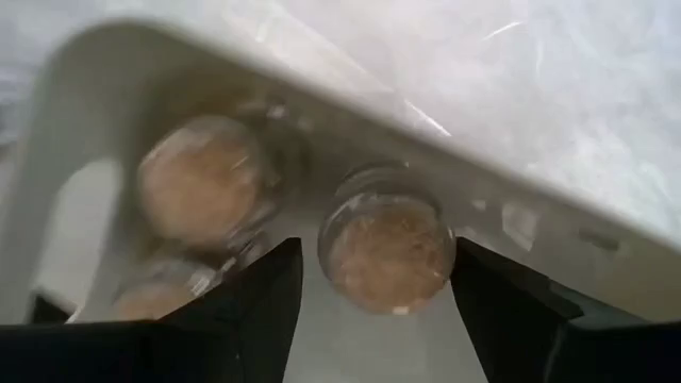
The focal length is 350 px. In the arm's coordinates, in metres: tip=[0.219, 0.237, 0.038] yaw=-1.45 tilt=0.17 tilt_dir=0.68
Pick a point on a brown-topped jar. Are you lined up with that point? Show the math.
Brown-topped jar: at (385, 247)
Spot straight below the gripper: (379, 251)
Offset right in the image ~ 0.002 m
Offset up in the image ~ 0.008 m
Image right, in the arm's axes = (cos(yaw), sin(yaw)) = (cos(-1.45), sin(-1.45)) = (0.121, -0.993)
Image up, in the arm's axes = (-sin(yaw), cos(yaw)) = (0.993, 0.121)
Move = offset right * image right + offset up * image up = 0.002 * (0.121, -0.993) + 0.008 * (0.993, 0.121) = (0.008, -0.001) m
Target = tip + move = (0.219, 0.237) + (0.008, -0.001) = (0.227, 0.236) m
Length of the move = sqrt(0.008**2 + (-0.001)**2) = 0.008 m
Lined up (within 0.02 m)? 0.008 < 0.02, so yes
